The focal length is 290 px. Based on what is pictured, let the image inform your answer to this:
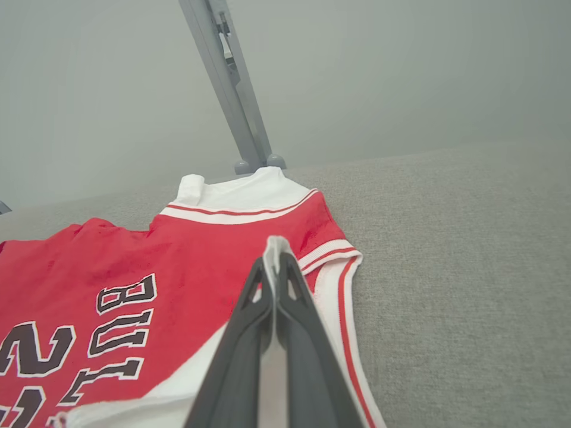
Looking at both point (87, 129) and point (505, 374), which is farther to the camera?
point (87, 129)

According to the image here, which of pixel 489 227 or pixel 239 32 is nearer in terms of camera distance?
pixel 489 227

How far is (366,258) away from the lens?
203 millimetres

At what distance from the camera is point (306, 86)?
0.545 m

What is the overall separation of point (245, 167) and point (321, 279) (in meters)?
0.526

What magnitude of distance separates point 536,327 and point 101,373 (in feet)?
0.789

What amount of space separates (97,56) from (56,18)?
8.8 cm

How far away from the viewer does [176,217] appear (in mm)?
267

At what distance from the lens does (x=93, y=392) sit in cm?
15.5

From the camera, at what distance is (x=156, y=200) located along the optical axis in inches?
14.10

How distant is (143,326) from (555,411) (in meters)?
0.214

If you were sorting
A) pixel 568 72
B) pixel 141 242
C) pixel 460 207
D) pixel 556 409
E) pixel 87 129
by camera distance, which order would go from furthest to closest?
pixel 87 129 → pixel 568 72 → pixel 141 242 → pixel 460 207 → pixel 556 409

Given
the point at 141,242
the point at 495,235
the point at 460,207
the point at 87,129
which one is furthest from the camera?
the point at 87,129

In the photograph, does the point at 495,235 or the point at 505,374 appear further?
the point at 495,235

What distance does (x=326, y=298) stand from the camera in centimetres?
17.0

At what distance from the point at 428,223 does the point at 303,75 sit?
0.409 meters

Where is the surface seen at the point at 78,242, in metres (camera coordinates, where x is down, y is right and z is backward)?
(0.026, -0.193, -0.262)

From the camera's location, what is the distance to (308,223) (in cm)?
22.2

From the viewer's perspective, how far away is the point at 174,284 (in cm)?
19.9

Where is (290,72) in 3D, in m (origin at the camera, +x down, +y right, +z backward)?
(-0.247, 0.007, -0.536)

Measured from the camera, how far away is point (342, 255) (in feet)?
0.640

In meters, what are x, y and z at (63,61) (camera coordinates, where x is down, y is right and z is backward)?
(-0.311, -0.450, -0.588)

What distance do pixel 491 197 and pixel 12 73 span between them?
0.909 meters
